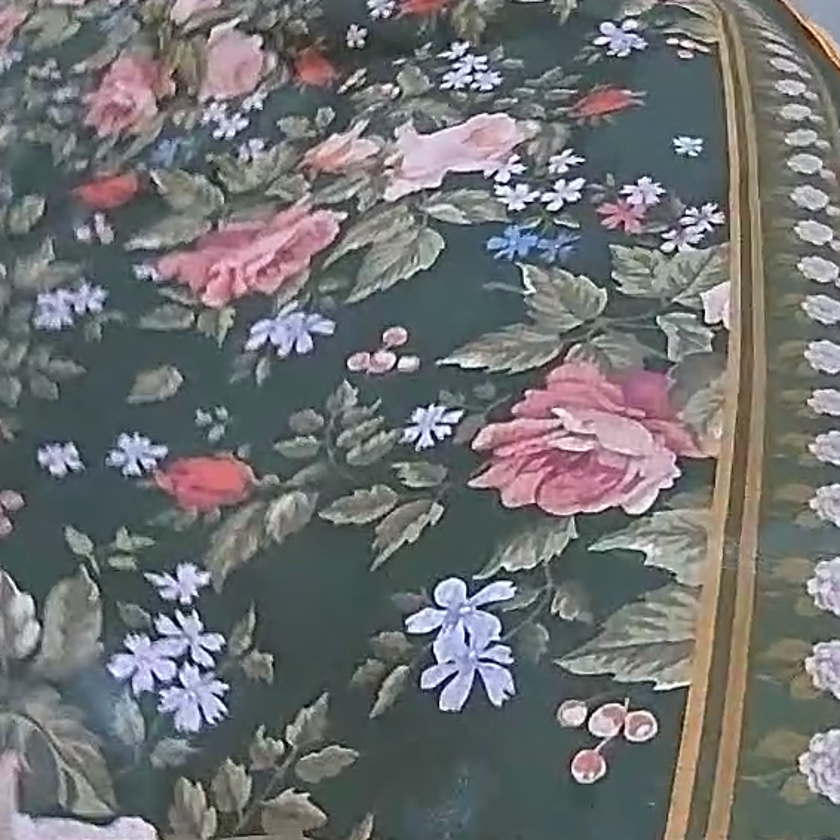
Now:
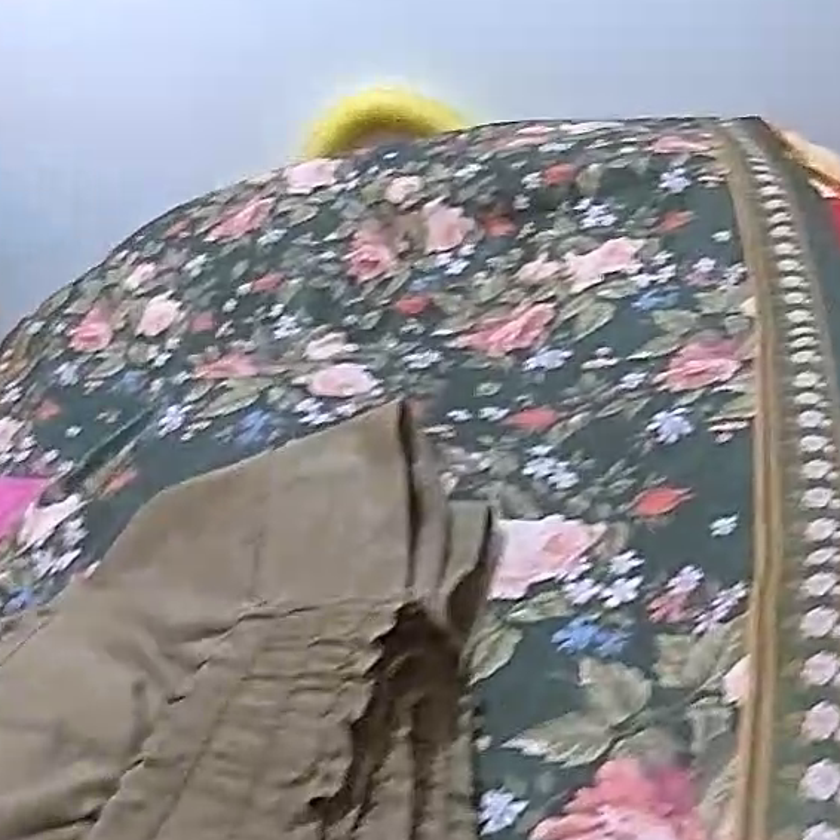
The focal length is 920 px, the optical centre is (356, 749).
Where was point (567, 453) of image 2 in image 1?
[230, 612]
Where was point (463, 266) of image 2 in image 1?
[240, 127]
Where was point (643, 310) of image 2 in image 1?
[500, 260]
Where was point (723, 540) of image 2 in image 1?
out of view
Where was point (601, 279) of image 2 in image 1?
[442, 183]
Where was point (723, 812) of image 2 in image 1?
out of view
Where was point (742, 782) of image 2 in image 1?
out of view
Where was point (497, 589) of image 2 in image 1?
out of view
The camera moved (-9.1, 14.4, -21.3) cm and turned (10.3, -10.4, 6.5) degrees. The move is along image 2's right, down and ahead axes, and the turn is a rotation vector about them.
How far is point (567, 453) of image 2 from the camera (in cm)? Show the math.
In image 1: (230, 612)
Lens distortion: too large to triangulate
Depth by eye ≈ 40.3 cm
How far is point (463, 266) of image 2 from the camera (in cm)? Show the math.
In image 1: (240, 127)
Lens distortion: too large to triangulate
Depth by eye ≈ 59.6 cm
